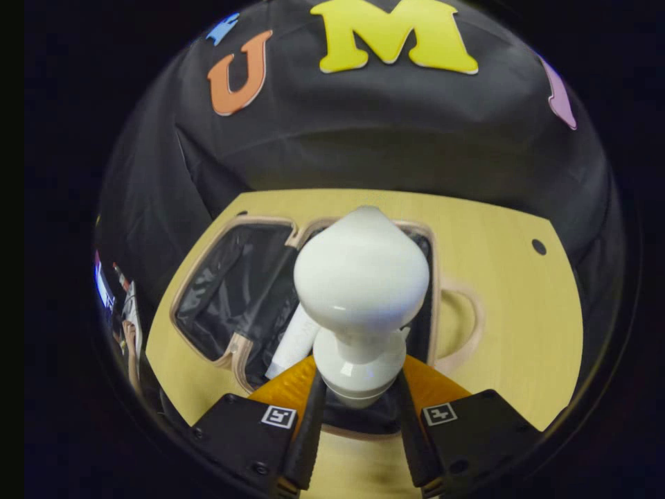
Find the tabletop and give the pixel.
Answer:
column 523, row 312
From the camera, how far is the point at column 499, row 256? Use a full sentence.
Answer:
The camera depth at the point at column 499, row 256 is 35.3 cm.
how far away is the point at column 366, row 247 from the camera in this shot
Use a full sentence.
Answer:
Seen from the camera, the point at column 366, row 247 lies at a depth of 6.9 cm.
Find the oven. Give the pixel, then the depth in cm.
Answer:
I don't see the oven anywhere in the frame.
